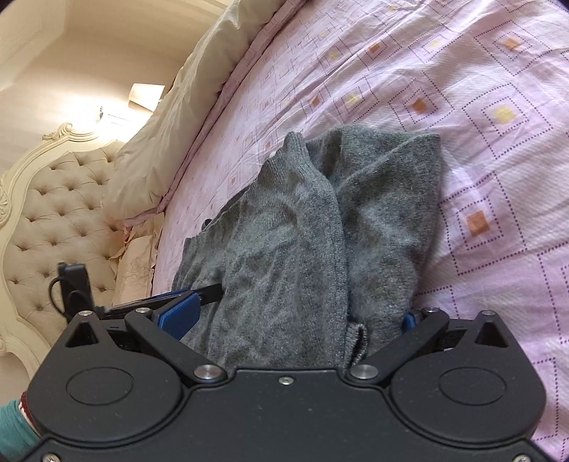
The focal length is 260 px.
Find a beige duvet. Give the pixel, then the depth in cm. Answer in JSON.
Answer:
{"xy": [170, 117], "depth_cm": 67.1}

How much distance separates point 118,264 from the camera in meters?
1.047

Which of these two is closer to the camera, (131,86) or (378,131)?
(378,131)

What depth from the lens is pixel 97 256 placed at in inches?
40.73

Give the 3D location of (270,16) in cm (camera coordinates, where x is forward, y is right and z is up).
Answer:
(40.0, -3.5, 43.1)

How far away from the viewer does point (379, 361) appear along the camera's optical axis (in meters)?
0.061

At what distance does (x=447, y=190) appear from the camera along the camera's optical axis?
117 mm

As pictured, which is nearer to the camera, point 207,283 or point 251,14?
point 207,283

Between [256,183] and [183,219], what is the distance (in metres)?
0.385

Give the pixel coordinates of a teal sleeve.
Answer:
[14, 426]

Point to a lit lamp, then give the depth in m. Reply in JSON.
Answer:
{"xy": [145, 94], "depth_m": 1.540}

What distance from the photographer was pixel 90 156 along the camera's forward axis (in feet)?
3.834

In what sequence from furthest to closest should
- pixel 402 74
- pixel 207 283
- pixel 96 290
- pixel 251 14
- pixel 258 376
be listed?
pixel 96 290, pixel 251 14, pixel 207 283, pixel 402 74, pixel 258 376

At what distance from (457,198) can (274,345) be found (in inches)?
5.42

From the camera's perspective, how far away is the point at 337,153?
0.603ft

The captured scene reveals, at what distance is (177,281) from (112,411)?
40.4 cm

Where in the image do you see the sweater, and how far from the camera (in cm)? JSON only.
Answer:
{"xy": [284, 231], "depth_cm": 20.0}

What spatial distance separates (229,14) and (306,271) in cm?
57.5

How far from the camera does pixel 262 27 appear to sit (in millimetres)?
425

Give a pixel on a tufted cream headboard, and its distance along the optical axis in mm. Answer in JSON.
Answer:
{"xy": [60, 213], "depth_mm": 967}

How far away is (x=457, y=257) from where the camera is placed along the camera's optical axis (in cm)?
10.5

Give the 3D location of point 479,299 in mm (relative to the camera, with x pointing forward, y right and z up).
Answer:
(91, 83, -29)
